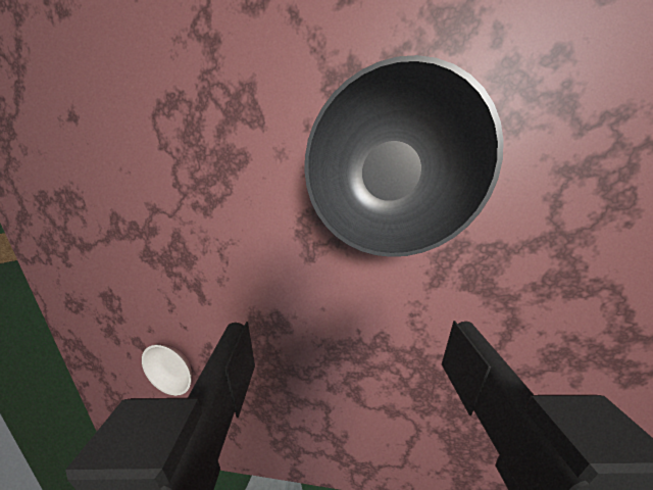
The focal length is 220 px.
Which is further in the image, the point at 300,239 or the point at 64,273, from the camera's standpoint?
the point at 64,273

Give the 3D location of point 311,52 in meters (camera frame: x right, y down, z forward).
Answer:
(-0.013, -0.164, 0.190)

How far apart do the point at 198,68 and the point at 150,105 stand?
2.71 inches

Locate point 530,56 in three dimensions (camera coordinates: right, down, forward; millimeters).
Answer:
(146, -135, 160)

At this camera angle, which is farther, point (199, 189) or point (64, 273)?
point (64, 273)

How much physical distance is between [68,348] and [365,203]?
530mm

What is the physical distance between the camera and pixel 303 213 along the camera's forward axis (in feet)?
0.74

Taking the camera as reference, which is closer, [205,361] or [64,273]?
[205,361]

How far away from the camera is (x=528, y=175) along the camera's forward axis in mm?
176

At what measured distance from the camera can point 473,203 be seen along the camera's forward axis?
0.500 ft

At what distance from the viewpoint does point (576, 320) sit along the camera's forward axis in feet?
0.63

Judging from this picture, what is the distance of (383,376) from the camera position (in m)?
0.25

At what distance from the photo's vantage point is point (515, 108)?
0.17 meters

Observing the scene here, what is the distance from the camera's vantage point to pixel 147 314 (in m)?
0.31

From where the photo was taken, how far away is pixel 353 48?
18.3 centimetres

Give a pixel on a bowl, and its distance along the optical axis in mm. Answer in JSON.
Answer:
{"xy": [403, 155], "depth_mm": 189}

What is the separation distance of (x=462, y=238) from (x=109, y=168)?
393 millimetres

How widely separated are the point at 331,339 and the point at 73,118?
39.2cm
